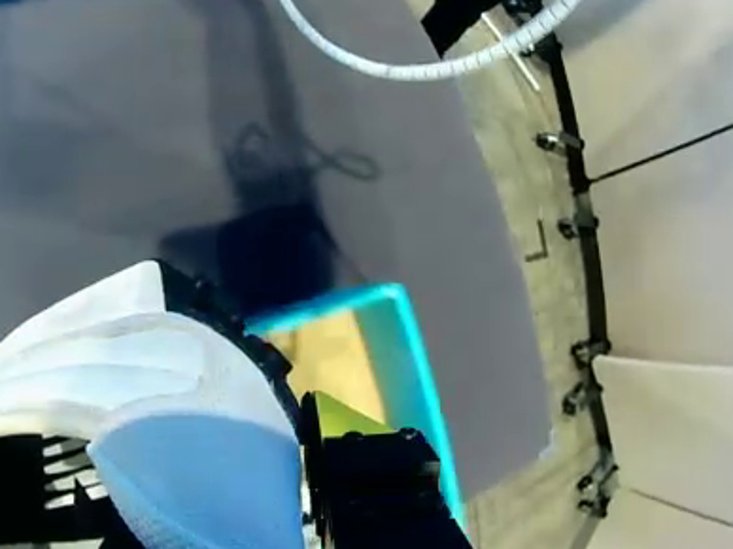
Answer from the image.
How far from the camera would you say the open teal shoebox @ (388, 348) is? The open teal shoebox @ (388, 348) sits about 14.5in away.
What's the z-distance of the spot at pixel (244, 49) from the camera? 16.8in or so.
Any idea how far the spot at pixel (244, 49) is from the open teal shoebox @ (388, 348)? It's about 15.4in.
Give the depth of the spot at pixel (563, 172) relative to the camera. Looks like 62.0in.
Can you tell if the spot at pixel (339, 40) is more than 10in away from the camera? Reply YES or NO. YES
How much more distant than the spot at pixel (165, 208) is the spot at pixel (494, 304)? The spot at pixel (494, 304) sits 4.4in further back.
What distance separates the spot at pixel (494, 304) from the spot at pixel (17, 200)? Just about 24.0in.
